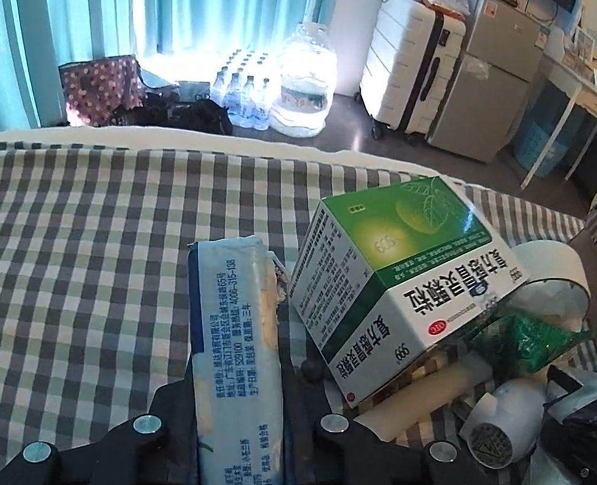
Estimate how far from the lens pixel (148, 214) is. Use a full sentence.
In this image, the depth of pixel (148, 214) is roughly 22 cm.
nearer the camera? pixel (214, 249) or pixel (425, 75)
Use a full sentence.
Comparing how far pixel (214, 249) and pixel (425, 75) are from the camera, the nearer is pixel (214, 249).
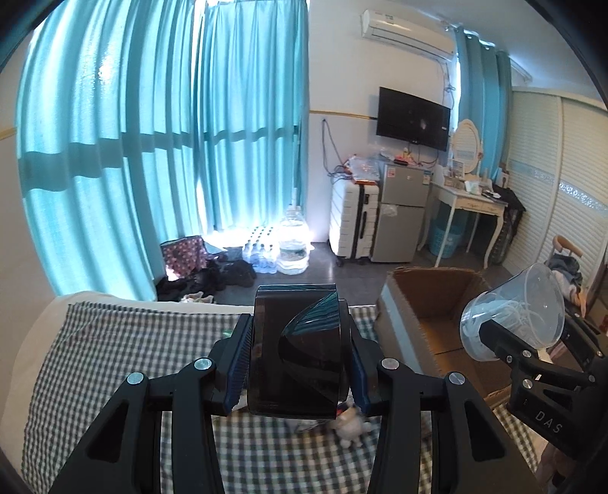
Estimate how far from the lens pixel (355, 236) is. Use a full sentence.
In this image, the depth of pixel (355, 236) is roughly 171 cm.
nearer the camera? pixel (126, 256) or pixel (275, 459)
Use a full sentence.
Comparing how far pixel (126, 256) and pixel (275, 459) are from the camera, the nearer is pixel (275, 459).
